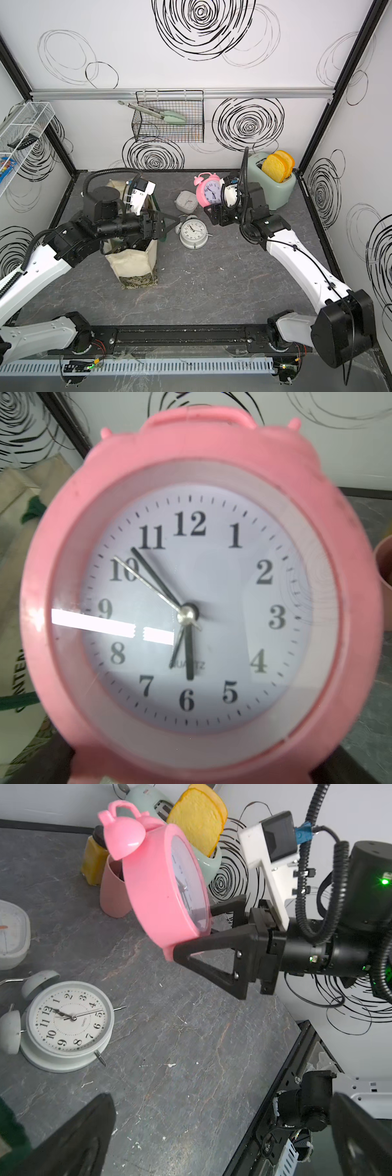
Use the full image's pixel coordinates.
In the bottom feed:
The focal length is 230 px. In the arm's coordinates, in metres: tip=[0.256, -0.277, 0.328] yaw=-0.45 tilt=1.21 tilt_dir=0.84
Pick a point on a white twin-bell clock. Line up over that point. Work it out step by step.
White twin-bell clock: pixel (67, 1022)
Where the gripper would land: (73, 1140)
Gap right in the picture ~ -0.057 m
Gap up in the picture ~ 0.122 m
Picture right, in the arm's axes = (cos(yaw), sin(yaw)) = (cos(-0.45), sin(-0.45)) = (0.900, -0.435)
Picture up, in the arm's axes = (-sin(yaw), cos(yaw)) = (0.435, 0.900)
Move = gap right * picture right + gap up * picture up = -0.057 * (0.900, -0.435) + 0.122 * (0.435, 0.900) = (0.002, 0.135) m
Target = tip + move = (0.256, -0.277) + (0.002, 0.135) = (0.258, -0.142) m
Distance to move = sqrt(0.002**2 + 0.135**2) = 0.135 m
Lined up before moving (within 0.02 m)? 0.135 >= 0.02, so no
